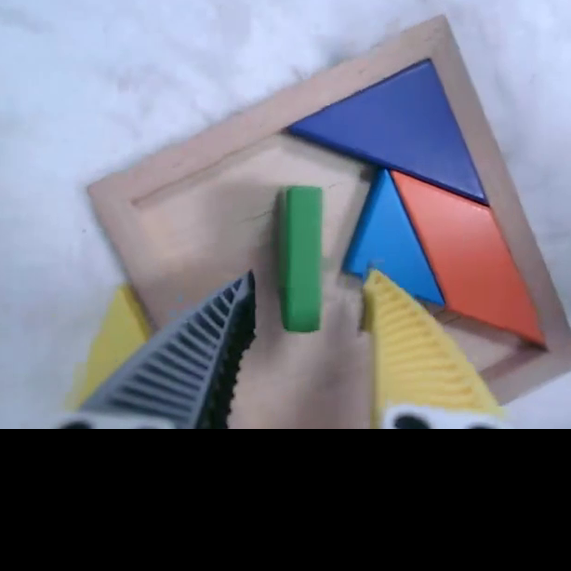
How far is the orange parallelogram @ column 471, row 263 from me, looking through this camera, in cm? 13.1cm
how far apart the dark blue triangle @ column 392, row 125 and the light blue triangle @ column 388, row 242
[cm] 3.5cm
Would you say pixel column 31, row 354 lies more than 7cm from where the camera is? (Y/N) Y
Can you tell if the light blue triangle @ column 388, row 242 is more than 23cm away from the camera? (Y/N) N
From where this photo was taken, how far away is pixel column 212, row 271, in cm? 13.3cm
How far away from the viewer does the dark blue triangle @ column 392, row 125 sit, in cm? 12.6cm
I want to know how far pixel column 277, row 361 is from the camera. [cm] 13.7cm
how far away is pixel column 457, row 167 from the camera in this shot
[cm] 12.8cm
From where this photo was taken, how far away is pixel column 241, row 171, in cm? 13.1cm
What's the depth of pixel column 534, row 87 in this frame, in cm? 13.8cm
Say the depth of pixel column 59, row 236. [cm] 13.0cm
